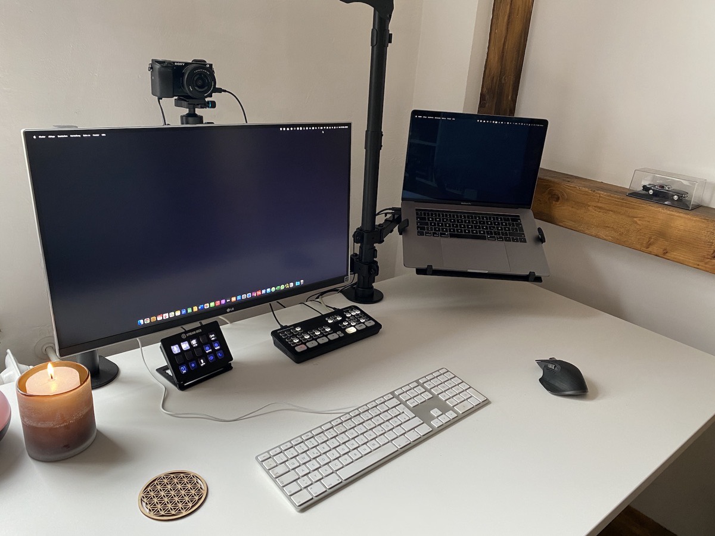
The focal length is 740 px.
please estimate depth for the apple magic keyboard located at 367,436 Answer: 48.3 inches.
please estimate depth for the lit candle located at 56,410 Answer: 44.2 inches.
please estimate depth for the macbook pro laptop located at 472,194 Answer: 71.1 inches.
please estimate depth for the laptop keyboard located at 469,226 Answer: 69.8 inches.
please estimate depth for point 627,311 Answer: 73.6 inches.
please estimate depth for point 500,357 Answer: 59.3 inches.
